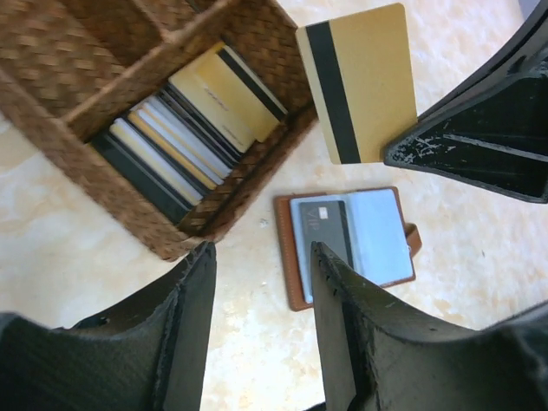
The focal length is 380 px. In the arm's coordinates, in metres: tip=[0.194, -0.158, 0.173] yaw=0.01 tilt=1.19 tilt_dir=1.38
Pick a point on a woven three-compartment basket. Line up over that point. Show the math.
Woven three-compartment basket: at (63, 57)
Spot straight below the gripper: (168, 278)
Gap right in the picture ≈ -0.093 m
Gap up in the picture ≈ 0.159 m
Picture right, in the arm's axes = (cos(yaw), sin(yaw)) = (cos(0.01), sin(0.01)) = (1.000, 0.010)
Picture up, in the arm's axes = (-sin(yaw), cos(yaw)) = (-0.010, 1.000)
Move = gap right × picture right + gap up × picture up = -0.093 × (1.000, 0.010) + 0.159 × (-0.010, 1.000) = (-0.095, 0.158) m
New position = tip + move = (0.194, -0.158) + (-0.095, 0.158) = (0.099, 0.000) m
Distance to move = √((-0.095)² + 0.158²) = 0.184 m
Lined up already (within 0.02 m)? 0.184 ≥ 0.02, so no
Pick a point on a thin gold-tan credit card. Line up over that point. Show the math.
Thin gold-tan credit card: at (355, 46)
Spot straight below the gripper: (168, 278)
Gap right in the picture ≈ 0.043 m
Gap up in the picture ≈ 0.102 m
Picture right, in the arm's axes = (cos(yaw), sin(yaw)) = (cos(0.01), sin(0.01)) = (1.000, 0.010)
Picture up, in the arm's axes = (-sin(yaw), cos(yaw)) = (-0.010, 1.000)
Move = gap right × picture right + gap up × picture up = 0.043 × (1.000, 0.010) + 0.102 × (-0.010, 1.000) = (0.042, 0.102) m
New position = tip + move = (0.194, -0.158) + (0.042, 0.102) = (0.236, -0.056) m
Distance to move = √(0.042² + 0.102²) = 0.110 m
Lined up already (within 0.02 m)? 0.110 ≥ 0.02, so no
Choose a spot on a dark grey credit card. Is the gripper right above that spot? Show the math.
Dark grey credit card: at (324, 219)
Spot straight below the gripper: (168, 278)
Gap right in the picture ≈ 0.141 m
Gap up in the picture ≈ 0.059 m
Picture right, in the arm's axes = (cos(yaw), sin(yaw)) = (cos(0.01), sin(0.01)) = (1.000, 0.010)
Picture up, in the arm's axes = (-sin(yaw), cos(yaw)) = (-0.010, 1.000)
Move = gap right × picture right + gap up × picture up = 0.141 × (1.000, 0.010) + 0.059 × (-0.010, 1.000) = (0.140, 0.060) m
New position = tip + move = (0.194, -0.158) + (0.140, 0.060) = (0.334, -0.098) m
Distance to move = √(0.140² + 0.060²) = 0.152 m
Lined up (within 0.02 m)? 0.152 ≥ 0.02, so no
